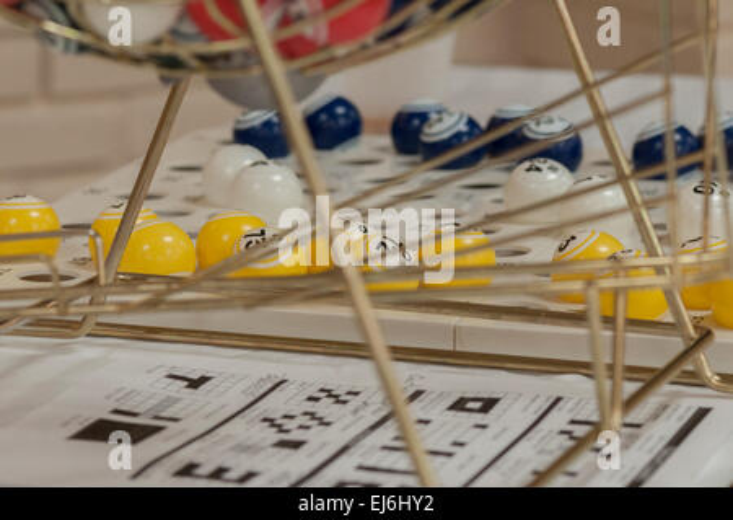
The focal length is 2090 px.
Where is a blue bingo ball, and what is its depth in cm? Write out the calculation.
Location: (657, 147)
Edge pixels: (632, 150), (699, 142)
Size in pixels = sqrt((699 - 632)^2 + (150 - 142)^2) = 67 px
Physical size: about 2.2 cm
Depth = focal length * physical size / size in pixels = 2090 * 2.2 / 67 = 68.6 cm
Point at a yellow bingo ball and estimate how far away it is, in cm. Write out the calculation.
Location: (158, 250)
Edge pixels: (126, 250), (194, 251)
Size in pixels = sqrt((194 - 126)^2 + (251 - 250)^2) = 68 px
Physical size: about 1.8 cm
Depth = focal length * physical size / size in pixels = 2090 * 1.8 / 68 = 55.3 cm
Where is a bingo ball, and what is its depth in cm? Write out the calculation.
Location: (256, 83)
Edge pixels: (207, 79), (320, 85)
Size in pixels = sqrt((320 - 207)^2 + (85 - 79)^2) = 113 px
Physical size: about 2.4 cm
Depth = focal length * physical size / size in pixels = 2090 * 2.4 / 113 = 44.4 cm
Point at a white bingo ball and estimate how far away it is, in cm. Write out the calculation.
Location: (601, 206)
Edge pixels: (570, 188), (640, 243)
Size in pixels = sqrt((640 - 570)^2 + (243 - 188)^2) = 89 px
Physical size: about 2.6 cm
Depth = focal length * physical size / size in pixels = 2090 * 2.6 / 89 = 61.1 cm
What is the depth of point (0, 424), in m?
0.466
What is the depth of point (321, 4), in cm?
40.1
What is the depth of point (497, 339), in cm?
50.9
